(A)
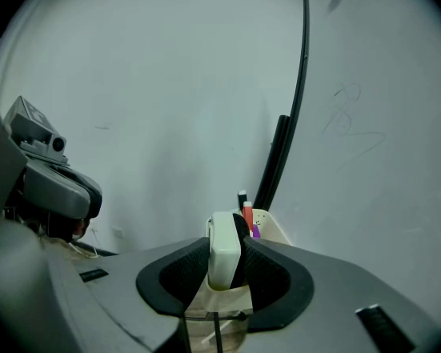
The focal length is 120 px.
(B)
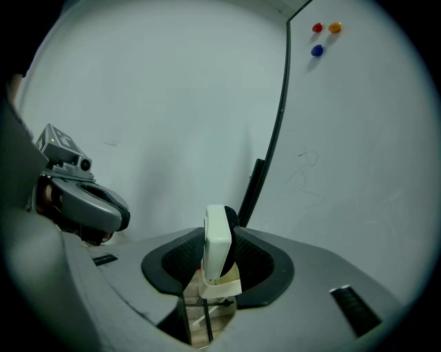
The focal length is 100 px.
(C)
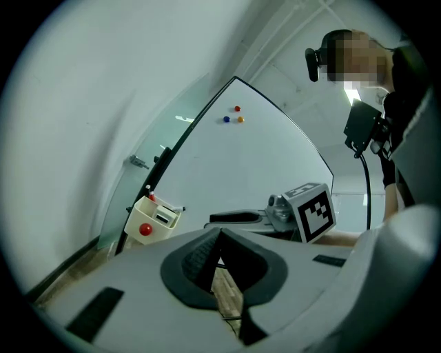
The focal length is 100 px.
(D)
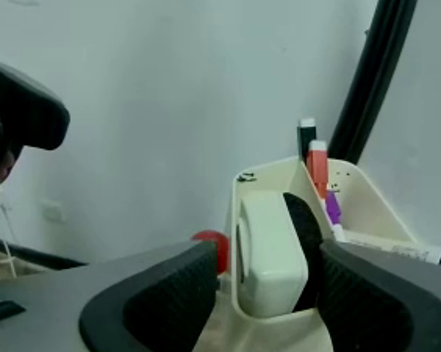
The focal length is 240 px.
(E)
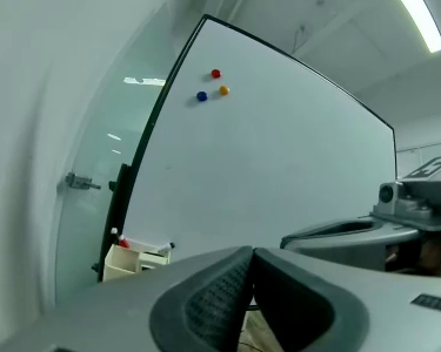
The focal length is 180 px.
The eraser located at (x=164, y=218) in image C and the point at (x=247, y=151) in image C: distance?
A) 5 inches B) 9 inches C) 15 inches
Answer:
C
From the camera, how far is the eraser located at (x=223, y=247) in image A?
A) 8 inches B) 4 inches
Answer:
B
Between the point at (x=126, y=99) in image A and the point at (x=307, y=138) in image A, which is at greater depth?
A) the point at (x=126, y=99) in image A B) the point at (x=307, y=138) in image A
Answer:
A
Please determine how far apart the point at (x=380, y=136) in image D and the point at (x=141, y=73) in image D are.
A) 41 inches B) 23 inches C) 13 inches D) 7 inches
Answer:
B
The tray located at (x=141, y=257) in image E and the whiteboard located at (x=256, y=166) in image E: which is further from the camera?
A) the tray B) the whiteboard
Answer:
B
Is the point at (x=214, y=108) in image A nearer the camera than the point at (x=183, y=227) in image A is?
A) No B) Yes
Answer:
B
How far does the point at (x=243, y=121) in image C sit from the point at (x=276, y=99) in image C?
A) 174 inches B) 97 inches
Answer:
B
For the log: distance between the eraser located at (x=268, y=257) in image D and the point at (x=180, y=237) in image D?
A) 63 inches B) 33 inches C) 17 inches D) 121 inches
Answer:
B
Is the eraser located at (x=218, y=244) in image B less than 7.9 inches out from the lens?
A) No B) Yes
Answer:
B
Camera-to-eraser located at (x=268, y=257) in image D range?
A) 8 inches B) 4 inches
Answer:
B
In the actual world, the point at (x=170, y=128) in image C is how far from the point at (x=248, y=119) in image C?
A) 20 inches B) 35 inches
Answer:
B
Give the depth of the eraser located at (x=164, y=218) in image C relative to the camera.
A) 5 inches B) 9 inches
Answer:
B
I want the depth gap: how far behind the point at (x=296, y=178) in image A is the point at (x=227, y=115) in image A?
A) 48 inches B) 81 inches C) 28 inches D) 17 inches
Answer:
D
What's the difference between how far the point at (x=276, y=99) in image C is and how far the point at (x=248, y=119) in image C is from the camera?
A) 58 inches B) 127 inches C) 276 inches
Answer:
A
